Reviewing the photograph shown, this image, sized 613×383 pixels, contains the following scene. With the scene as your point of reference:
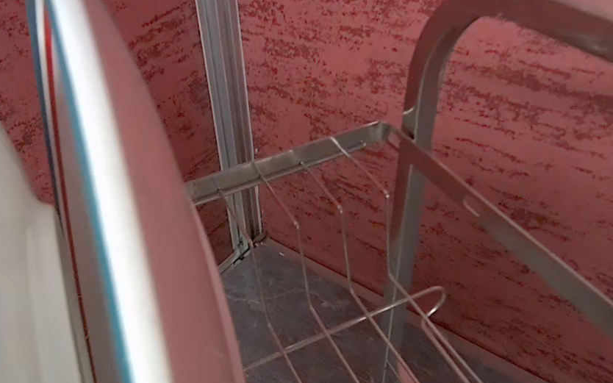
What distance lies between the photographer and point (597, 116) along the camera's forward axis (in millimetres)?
414

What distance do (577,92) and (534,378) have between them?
284 mm

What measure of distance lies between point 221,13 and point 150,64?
0.317 ft

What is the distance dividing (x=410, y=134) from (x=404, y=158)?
0.012 meters

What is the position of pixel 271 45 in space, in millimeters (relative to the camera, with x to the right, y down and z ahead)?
(-43, -146, 577)

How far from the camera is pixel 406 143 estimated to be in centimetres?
27.2

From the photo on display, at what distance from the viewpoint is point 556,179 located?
45.3 cm

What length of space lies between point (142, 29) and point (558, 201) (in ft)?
1.372

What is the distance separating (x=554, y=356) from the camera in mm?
536

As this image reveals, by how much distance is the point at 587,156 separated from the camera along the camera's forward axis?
0.430 m

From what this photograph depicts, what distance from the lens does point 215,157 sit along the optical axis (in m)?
0.671

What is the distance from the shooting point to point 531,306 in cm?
52.5

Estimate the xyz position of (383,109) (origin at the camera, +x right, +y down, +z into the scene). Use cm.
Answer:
(7.1, -7.2, 52.5)

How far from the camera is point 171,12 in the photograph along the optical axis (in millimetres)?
546

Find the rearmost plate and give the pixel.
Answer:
(140, 228)
